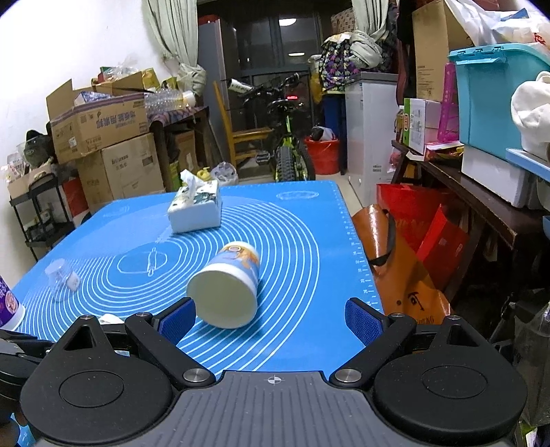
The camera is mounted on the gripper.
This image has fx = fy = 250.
camera to point column 439, row 245 distance pls
No need to be exact. Don't use digits.
=> sixty-three centimetres
For the log: distance between point column 439, row 245 and point column 490, row 298? No need to be exact. Don't use digits.
=> twenty-two centimetres
Looking at this photo, what's the depth of point column 112, row 166? No need to be exact. Don't use digits.
=> ninety-six centimetres
